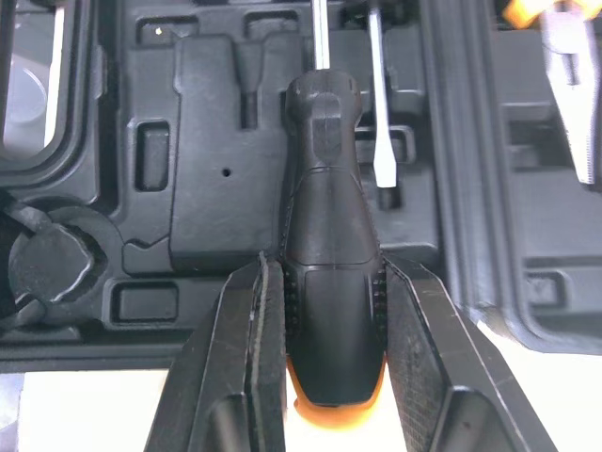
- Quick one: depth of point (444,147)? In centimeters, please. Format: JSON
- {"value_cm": 13.5}
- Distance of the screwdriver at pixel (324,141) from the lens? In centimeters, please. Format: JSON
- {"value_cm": 8.9}
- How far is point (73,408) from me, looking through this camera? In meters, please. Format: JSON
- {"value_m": 0.144}
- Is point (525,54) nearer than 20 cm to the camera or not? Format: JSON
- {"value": true}
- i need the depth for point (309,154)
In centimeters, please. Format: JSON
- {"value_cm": 8.9}
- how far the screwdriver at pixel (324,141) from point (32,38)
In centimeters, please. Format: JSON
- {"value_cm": 15.1}
